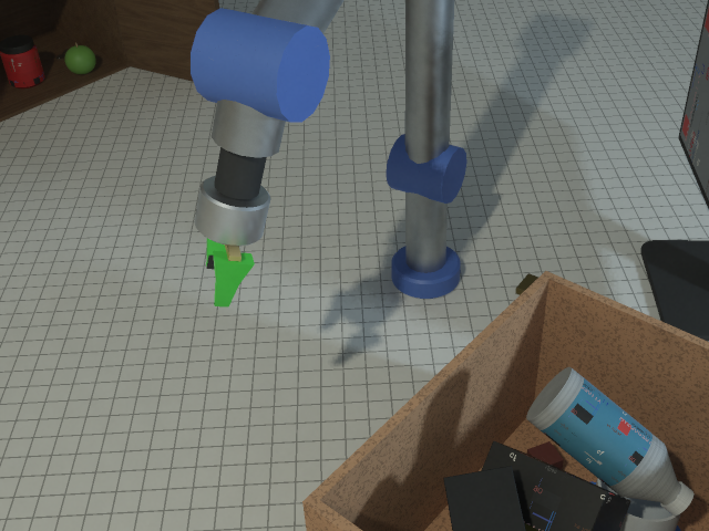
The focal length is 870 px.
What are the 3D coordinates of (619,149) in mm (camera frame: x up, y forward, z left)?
(210, 1589, -482)

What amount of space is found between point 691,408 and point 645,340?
0.090 metres

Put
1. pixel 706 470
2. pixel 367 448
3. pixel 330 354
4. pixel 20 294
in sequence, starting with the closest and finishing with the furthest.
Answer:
1. pixel 367 448
2. pixel 706 470
3. pixel 330 354
4. pixel 20 294

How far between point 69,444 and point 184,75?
100.1 cm

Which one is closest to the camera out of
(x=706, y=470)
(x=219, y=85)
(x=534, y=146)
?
(x=219, y=85)

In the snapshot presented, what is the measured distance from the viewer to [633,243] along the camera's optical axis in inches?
53.98

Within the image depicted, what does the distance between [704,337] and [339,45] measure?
3.676 feet

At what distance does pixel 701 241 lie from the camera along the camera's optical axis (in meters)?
1.352

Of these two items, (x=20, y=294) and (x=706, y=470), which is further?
(x=20, y=294)

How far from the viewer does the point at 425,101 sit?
1109 millimetres

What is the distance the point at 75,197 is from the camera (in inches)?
60.82

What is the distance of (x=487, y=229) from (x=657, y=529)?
2.120 feet

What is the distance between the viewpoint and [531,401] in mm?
1088

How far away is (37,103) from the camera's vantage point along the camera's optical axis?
1819 mm

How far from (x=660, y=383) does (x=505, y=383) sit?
0.547 ft

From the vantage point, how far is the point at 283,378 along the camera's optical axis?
117.5 centimetres

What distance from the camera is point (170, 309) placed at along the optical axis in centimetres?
129.7

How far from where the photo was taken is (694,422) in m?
0.938

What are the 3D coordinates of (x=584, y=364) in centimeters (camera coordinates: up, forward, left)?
(-11.4, 100.4, -26.4)

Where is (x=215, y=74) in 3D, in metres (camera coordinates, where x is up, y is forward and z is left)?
(0.153, 0.700, 0.111)

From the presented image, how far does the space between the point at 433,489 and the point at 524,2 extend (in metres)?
1.515

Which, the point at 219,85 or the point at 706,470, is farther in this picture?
the point at 706,470

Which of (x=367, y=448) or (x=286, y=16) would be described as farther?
(x=367, y=448)
